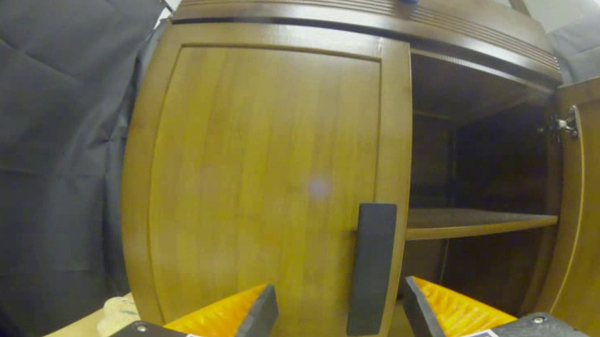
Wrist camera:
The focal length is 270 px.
**Estimate the distance between the camera and the shoe cabinet seen at (x=373, y=9).
[A] 10.0 centimeters [B] 6.6 centimeters [C] 14.9 centimeters**
[B] 6.6 centimeters

**distance camera the point at (x=424, y=52)
[A] 6.8 centimeters [B] 12.9 centimeters**
[A] 6.8 centimeters

**How far do you reckon the point at (x=324, y=281) is from the shoe cabinet seen at (x=373, y=9)?
[A] 16.6 centimeters [B] 30.2 centimeters [C] 9.1 centimeters**
[C] 9.1 centimeters

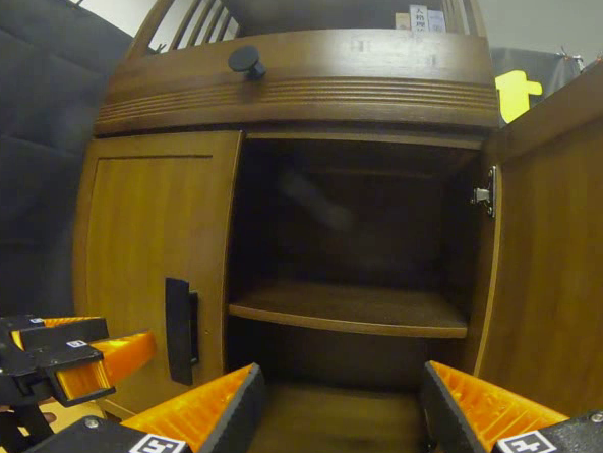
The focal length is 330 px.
**Estimate the distance between the camera and the metal hinge seen at (x=483, y=195).
[A] 29.1 centimeters [B] 57.9 centimeters**
[A] 29.1 centimeters

**distance camera the cabinet seen at (x=302, y=87)
[A] 12.6 centimeters [B] 21.1 centimeters [C] 35.3 centimeters**
[C] 35.3 centimeters

**How far do you reckon the point at (x=161, y=358) is from the metal hinge seen at (x=483, y=195)?
[A] 81.4 centimeters [B] 142.8 centimeters [C] 46.4 centimeters**
[C] 46.4 centimeters

